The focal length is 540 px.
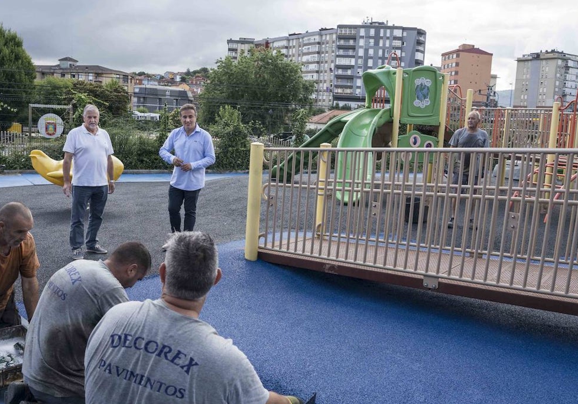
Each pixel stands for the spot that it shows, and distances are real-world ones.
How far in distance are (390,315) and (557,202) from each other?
172 cm

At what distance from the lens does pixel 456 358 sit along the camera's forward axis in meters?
4.06

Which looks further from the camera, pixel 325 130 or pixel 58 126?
pixel 58 126

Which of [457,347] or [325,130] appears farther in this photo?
[325,130]

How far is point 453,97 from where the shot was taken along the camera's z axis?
1469cm

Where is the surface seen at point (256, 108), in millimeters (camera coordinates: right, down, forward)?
(-3338, -9458, 54897)

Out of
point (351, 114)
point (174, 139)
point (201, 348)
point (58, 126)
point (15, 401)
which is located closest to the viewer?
point (201, 348)

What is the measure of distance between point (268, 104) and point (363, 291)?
51288mm

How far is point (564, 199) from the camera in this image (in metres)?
4.40

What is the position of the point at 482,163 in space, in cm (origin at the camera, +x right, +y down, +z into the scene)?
(172, -34, 491)

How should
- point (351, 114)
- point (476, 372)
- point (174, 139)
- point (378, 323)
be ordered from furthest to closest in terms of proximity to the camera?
point (351, 114) → point (174, 139) → point (378, 323) → point (476, 372)

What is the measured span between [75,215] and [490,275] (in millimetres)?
4533

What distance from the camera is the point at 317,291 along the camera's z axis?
5.47 m

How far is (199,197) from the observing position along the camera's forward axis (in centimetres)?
1166

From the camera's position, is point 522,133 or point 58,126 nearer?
point 522,133

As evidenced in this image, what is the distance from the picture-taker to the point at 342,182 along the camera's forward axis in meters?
5.72

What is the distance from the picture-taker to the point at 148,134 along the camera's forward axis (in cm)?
1871

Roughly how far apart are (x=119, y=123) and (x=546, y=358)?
17302mm

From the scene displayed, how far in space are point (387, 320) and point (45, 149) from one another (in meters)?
15.3

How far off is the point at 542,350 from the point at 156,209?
23.8ft

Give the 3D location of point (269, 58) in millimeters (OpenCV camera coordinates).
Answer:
(-2047, -14782, 55686)

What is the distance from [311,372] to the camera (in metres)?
3.76

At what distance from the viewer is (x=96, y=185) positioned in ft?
20.9
